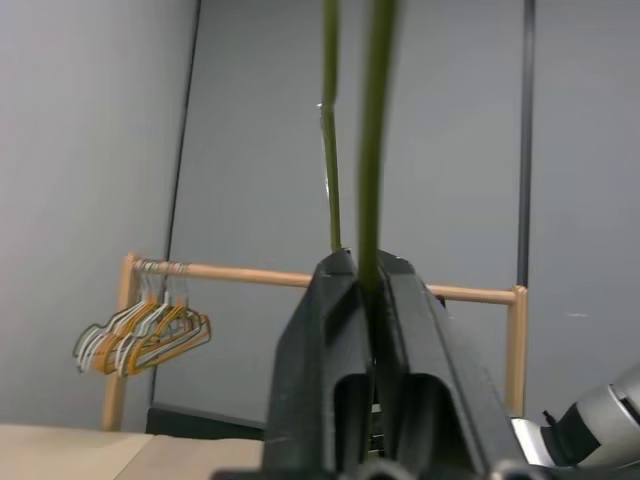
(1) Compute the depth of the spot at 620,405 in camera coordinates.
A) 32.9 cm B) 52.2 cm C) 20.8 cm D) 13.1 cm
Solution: A)
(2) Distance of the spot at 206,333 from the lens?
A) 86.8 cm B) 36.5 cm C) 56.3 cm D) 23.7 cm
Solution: A)
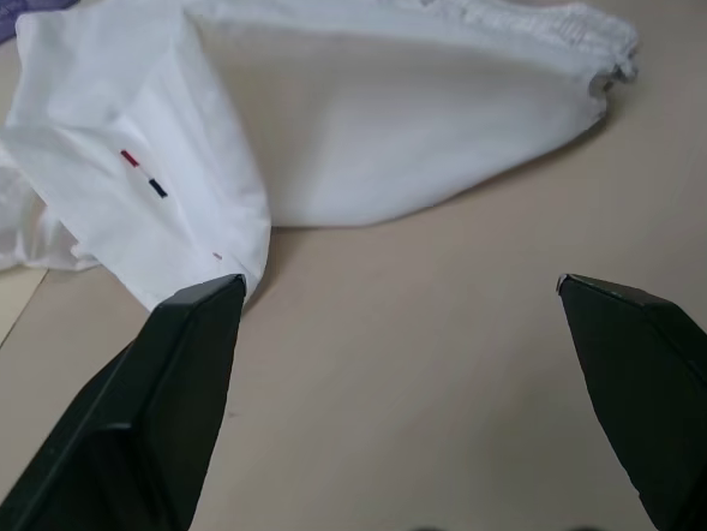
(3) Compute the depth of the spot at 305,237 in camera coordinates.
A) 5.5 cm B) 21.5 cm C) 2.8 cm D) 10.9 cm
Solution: B)
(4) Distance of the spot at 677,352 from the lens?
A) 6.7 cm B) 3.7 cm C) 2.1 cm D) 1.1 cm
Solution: A)
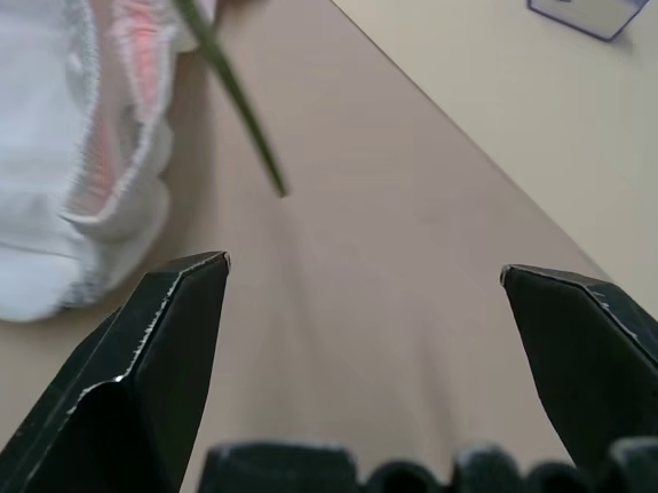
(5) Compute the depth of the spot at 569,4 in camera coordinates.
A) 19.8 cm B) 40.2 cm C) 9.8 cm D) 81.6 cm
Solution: B)
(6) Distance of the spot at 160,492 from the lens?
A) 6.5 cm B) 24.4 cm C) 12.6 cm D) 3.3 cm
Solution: A)
